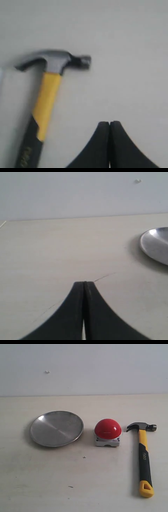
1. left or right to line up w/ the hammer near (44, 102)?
Left!
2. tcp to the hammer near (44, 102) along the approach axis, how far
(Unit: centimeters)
About 14.4 cm, forward only.
